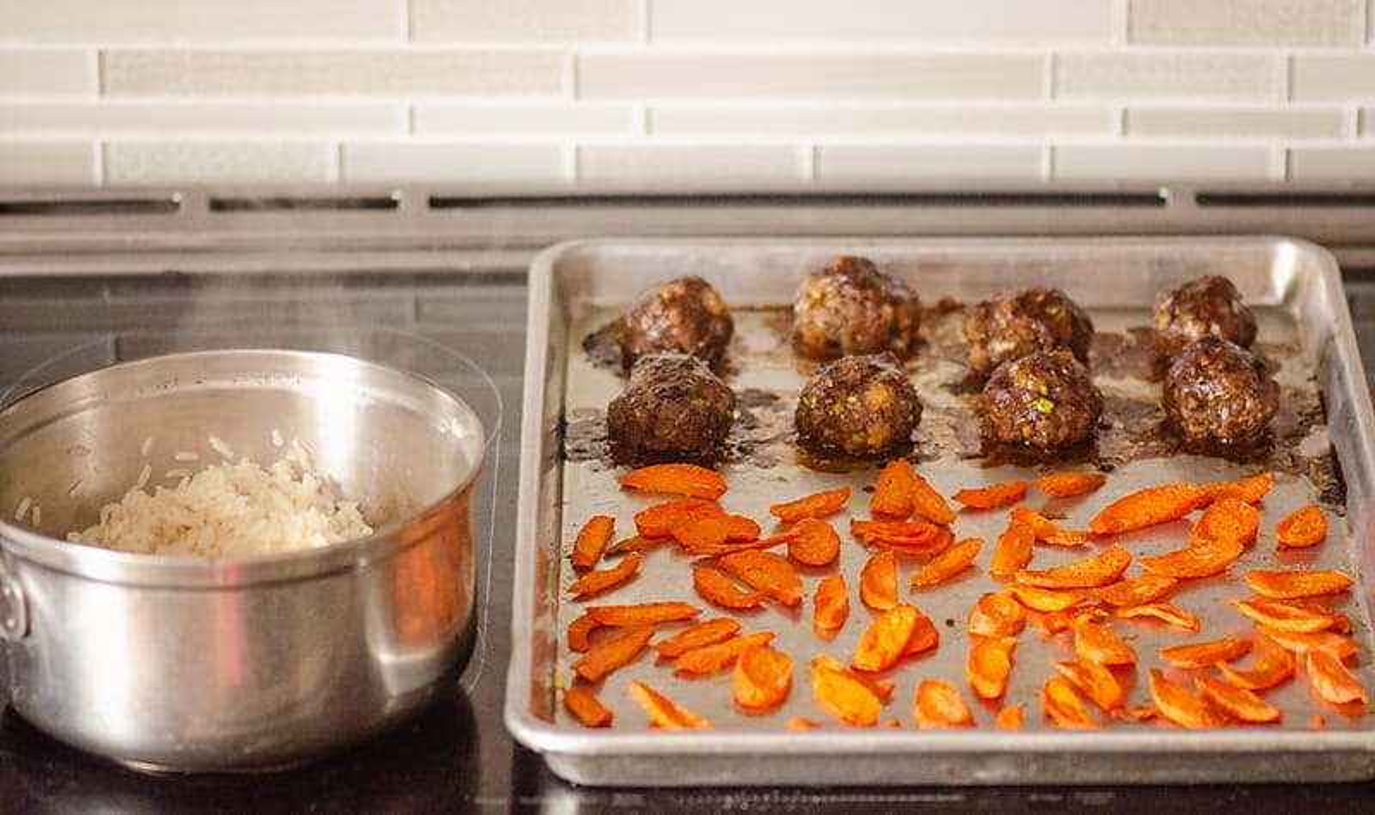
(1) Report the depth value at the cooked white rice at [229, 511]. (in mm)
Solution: Roughly 1090 mm from the viewpoint.
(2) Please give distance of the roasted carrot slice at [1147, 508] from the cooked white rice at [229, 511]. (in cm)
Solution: I'd say 36.8 cm.
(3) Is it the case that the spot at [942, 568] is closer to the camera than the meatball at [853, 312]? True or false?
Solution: true
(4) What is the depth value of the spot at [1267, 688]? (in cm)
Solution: 106.1 cm.
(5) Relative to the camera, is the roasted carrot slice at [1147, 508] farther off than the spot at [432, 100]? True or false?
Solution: false
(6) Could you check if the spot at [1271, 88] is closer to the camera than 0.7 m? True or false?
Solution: false
